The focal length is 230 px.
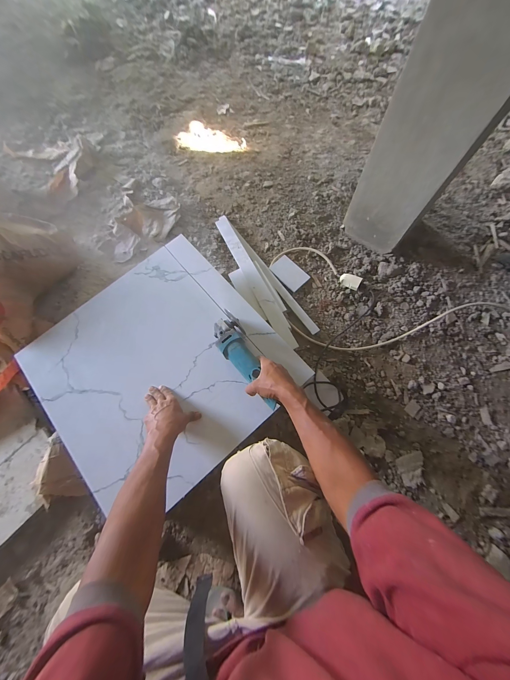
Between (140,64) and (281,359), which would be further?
(140,64)

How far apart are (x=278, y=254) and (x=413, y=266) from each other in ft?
1.54

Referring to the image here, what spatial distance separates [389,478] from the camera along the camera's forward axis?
628 millimetres

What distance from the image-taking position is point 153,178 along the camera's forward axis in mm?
988

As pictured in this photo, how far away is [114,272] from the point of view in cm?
84.8

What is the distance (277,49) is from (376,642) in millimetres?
2232

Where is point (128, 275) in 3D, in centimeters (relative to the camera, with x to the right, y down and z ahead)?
(-38.6, -19.8, 69.7)

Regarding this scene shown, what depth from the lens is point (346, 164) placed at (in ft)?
3.15

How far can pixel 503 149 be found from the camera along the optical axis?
3.349 feet

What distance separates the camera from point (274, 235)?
85.8 cm

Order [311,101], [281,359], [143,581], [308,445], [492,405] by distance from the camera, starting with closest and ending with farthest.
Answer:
[143,581] < [308,445] < [281,359] < [492,405] < [311,101]

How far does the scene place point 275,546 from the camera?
1.129 feet

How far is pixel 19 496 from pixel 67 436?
24.0cm

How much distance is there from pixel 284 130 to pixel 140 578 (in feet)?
5.02

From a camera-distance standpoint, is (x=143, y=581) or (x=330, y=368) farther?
(x=330, y=368)

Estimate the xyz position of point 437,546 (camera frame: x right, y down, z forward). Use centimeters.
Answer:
(17.9, 20.2, 22.3)

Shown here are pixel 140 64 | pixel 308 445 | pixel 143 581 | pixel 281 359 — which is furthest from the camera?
pixel 140 64

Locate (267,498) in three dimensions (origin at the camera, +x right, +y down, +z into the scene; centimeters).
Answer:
(2.0, 25.4, 36.5)

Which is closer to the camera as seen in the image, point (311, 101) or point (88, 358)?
point (88, 358)

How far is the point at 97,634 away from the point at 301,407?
1.137ft

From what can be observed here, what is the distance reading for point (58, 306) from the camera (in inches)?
32.43

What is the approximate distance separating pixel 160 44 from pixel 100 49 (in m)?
0.35

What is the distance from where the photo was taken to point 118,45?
4.380 ft
